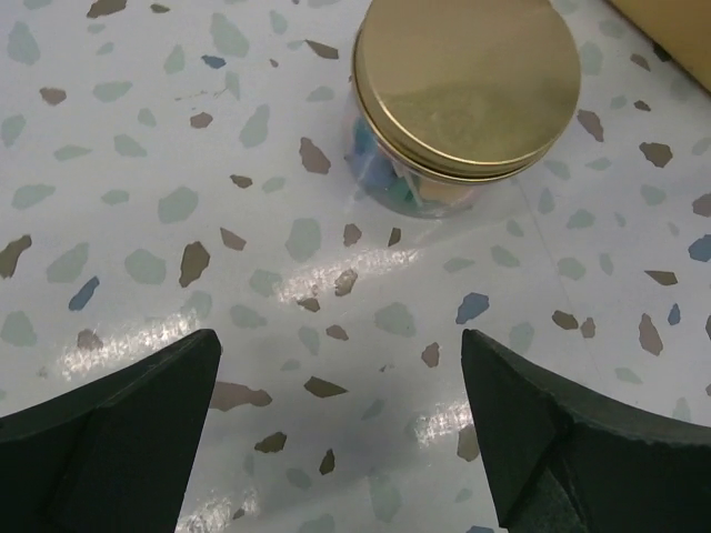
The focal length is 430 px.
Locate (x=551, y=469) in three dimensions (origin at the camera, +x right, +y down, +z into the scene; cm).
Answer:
(3.6, 3.8, 8.2)

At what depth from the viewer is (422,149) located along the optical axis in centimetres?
14.4

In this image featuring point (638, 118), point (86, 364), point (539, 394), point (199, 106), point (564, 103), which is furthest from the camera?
point (638, 118)

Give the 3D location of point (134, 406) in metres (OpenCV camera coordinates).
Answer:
(-0.049, 0.030, 0.093)

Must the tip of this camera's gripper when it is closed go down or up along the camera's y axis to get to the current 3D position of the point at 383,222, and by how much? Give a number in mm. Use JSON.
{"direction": "up", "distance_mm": 47}

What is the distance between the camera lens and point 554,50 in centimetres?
15.6

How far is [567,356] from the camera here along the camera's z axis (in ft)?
0.679

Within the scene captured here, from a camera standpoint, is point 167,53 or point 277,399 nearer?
point 277,399

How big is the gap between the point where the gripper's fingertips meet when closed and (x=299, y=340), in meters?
0.047

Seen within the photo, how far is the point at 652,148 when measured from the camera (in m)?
0.236

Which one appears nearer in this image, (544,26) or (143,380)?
(143,380)

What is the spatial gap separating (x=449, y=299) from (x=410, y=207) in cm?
4.7

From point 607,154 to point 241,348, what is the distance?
0.696 feet

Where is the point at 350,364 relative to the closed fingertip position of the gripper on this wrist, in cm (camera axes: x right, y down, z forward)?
(0.3, 1.7, 4.3)

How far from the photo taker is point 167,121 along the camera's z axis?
200mm

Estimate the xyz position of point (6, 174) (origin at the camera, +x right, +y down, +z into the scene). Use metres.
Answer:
(-0.154, -0.041, 0.185)

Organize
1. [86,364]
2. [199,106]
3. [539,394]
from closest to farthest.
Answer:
1. [539,394]
2. [86,364]
3. [199,106]

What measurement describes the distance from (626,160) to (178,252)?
0.234 metres

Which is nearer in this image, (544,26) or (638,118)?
(544,26)

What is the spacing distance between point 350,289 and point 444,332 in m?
0.048

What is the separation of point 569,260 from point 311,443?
15.2 cm

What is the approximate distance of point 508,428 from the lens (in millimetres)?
104

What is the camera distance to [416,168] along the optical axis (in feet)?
0.510

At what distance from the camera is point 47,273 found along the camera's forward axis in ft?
0.593

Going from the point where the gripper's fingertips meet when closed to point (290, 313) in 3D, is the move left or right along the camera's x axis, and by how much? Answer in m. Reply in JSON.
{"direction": "left", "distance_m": 0.024}

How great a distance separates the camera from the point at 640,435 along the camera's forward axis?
0.063 metres

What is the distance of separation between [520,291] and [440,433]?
0.077 m
